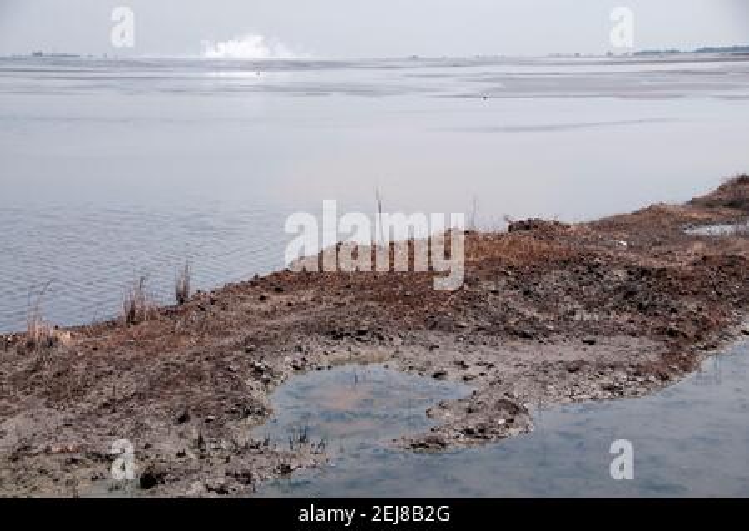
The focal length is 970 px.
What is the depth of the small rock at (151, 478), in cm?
965.6
